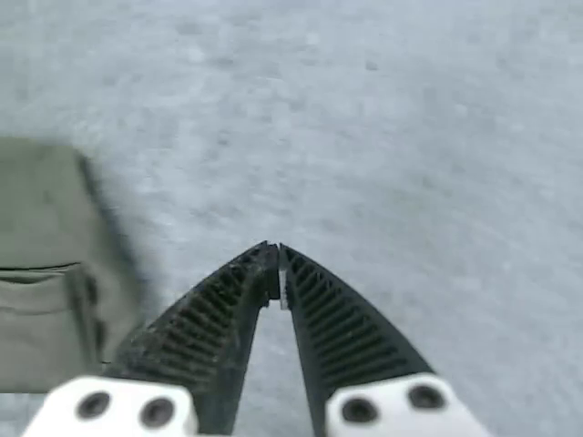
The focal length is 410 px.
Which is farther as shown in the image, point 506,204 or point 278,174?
point 506,204

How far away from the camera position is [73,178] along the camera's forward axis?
0.819 feet

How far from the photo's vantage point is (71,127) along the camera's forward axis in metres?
0.250

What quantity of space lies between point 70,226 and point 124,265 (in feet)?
0.127

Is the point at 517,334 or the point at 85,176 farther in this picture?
the point at 517,334

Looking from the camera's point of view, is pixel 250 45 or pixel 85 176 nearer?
pixel 85 176

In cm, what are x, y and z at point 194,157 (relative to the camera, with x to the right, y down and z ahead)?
(-6.0, -3.6, 26.9)

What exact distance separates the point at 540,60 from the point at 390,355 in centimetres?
36.7

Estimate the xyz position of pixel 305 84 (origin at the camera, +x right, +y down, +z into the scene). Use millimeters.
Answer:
(13, -91, 293)

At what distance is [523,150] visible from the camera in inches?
13.57

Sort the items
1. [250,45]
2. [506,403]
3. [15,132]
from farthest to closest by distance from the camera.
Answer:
[506,403] > [250,45] > [15,132]

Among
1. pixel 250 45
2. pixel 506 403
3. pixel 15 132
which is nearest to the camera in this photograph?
pixel 15 132

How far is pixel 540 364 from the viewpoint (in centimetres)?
34.1

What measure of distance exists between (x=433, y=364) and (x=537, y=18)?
30.3cm

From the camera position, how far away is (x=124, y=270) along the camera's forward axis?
255 millimetres

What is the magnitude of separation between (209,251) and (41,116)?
0.128m

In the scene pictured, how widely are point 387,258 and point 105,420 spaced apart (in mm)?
256

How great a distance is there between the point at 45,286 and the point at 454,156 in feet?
0.979

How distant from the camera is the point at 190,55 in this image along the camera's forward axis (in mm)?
271

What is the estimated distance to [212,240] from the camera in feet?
0.886

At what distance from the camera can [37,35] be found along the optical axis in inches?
9.74

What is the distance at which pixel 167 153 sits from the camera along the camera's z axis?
26.5cm

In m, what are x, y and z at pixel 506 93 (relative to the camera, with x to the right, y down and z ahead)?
(0.181, -0.098, 0.342)
